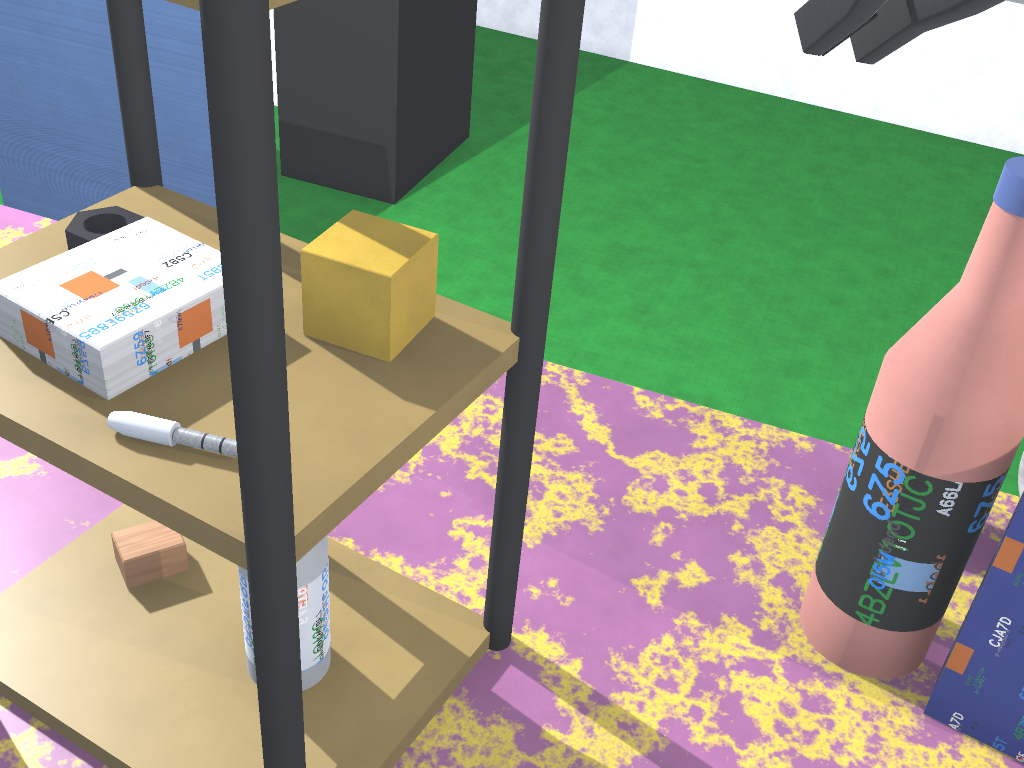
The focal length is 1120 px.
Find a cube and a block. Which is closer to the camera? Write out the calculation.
Cube: pixel (369, 284), depth: about 47.1 cm
Block: pixel (149, 553), depth: about 63.0 cm
Depths: 47.1 < 63.0
Closer: cube
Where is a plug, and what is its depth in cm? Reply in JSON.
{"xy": [168, 432], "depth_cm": 42.7}
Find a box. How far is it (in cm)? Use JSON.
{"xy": [117, 306], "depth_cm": 46.3}
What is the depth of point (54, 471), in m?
0.73
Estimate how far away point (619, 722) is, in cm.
60.6
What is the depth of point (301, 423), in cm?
45.1
